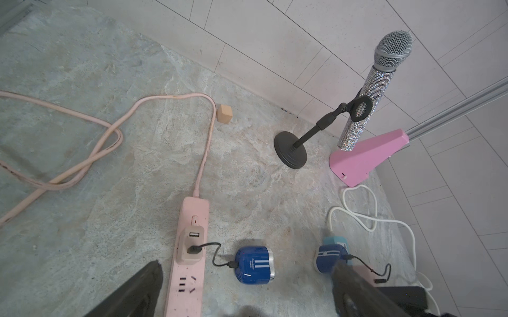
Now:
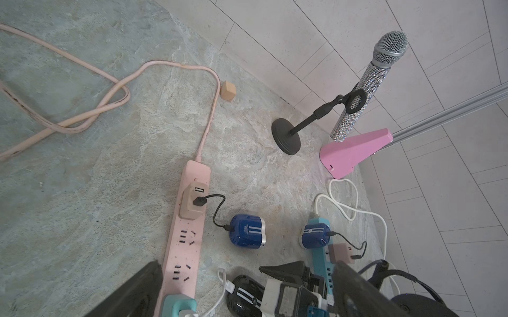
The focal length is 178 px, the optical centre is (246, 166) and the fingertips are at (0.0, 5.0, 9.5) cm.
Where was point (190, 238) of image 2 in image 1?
[190, 285]
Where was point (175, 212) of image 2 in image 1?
[174, 257]
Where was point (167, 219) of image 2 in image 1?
[167, 264]
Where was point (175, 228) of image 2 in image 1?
[173, 275]
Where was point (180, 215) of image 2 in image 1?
[177, 261]
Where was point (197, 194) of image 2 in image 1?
[191, 240]
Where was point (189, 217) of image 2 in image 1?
[186, 263]
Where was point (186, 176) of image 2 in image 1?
[183, 215]
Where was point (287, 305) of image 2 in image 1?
out of view
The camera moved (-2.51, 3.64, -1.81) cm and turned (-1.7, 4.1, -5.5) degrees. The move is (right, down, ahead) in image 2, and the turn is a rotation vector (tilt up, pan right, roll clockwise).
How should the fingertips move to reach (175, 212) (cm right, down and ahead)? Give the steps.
Match in image 1: (174, 257)
Lens distortion: small, but non-square pixels can throw off triangulation
Depth by eye ≈ 26.9 cm
Right of the camera ≈ -10.7 cm
Down from the camera ≈ 6.6 cm
From the fingertips = (right, down, depth) − fingertips = (-10.7, 6.6, 26.9) − (0.0, 5.0, 9.5) = (-10.7, 1.6, 17.4) cm
Between the fingers? no
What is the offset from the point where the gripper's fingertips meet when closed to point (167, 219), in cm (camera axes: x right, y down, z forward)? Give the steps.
Match in image 1: (167, 264)
Lens distortion: small, but non-square pixels can throw off triangulation
Depth by eye ≈ 26.2 cm
Right of the camera ≈ -11.6 cm
Down from the camera ≈ 7.4 cm
From the fingertips = (right, down, depth) − fingertips = (-11.6, 7.4, 26.2) − (0.0, 5.0, 9.5) = (-11.6, 2.4, 16.7) cm
Between the fingers? no
